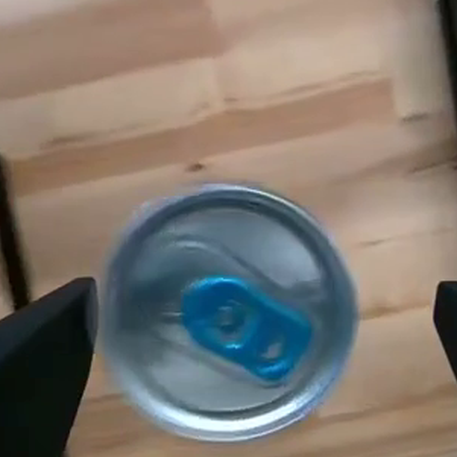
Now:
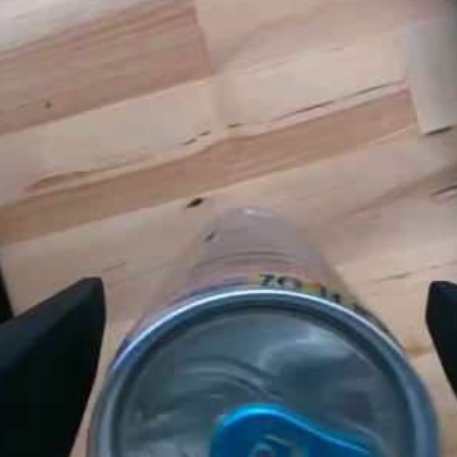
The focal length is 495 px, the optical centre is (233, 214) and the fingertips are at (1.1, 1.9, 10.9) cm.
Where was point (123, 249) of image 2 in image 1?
[128, 205]
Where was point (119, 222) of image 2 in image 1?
[126, 181]
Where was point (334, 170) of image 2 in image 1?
[320, 146]
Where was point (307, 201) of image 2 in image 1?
[295, 171]
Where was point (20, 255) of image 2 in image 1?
[35, 205]
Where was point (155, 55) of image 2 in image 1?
[166, 33]
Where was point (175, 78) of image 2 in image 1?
[182, 54]
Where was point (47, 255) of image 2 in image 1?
[60, 207]
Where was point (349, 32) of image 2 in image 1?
[340, 23]
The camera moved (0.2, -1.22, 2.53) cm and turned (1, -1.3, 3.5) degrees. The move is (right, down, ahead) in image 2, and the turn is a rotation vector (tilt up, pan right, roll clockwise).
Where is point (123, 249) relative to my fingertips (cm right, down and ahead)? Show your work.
Match in image 1: (128, 205)
Lens distortion: small
Without the rotation = (128, 205) rotated by (-1, 1.3, -3.5) degrees = (140, 220)
Shift in y = 220 - 249 = -29 px
Pixels from centre = 220 - 214 = 6 px
Depth = (focal length * move down - pixels from centre * move ahead) / shift = (495 * (-1.22) - 6 * 2.53) / (-29) = (-603.9 - 15.18) / (-29) = -619.08 / (-29) = 21.3 cm
Right of the camera = (x - centre x) * depth / focal length = (123 - 233) * 21.3 / 495 = -4.7 cm
Down from the camera = (y - centre y) * depth / focal length = (249 - 214) * 21.3 / 495 = 1.5 cm
From the fingertips = (right, down, depth) - fingertips = (-4.7, 1.5, 21.3) - (1.1, 1.9, 10.9) = (-5.8, -0.4, 10.4) cm
Between the fingers? no
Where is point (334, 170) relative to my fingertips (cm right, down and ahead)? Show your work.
Match in image 1: (320, 146)
Lens distortion: small
Without the rotation = (320, 146) rotated by (-1, 1.3, -3.5) degrees = (327, 149)
Shift in y = 149 - 170 = -21 px
Pixels from centre = 149 - 214 = -65 px
Depth = (focal length * move down - pixels from centre * move ahead) / shift = (495 * (-1.22) - (-65) * 2.53) / (-21) = (-603.9 - (-164.45)) / (-21) = -439.45 / (-21) = 20.9 cm
Right of the camera = (x - centre x) * depth / focal length = (334 - 233) * 20.9 / 495 = 4.3 cm
Down from the camera = (y - centre y) * depth / focal length = (170 - 214) * 20.9 / 495 = -1.9 cm
From the fingertips = (right, down, depth) - fingertips = (4.3, -1.9, 20.9) - (1.1, 1.9, 10.9) = (3.2, -3.8, 10.0) cm
Between the fingers? no
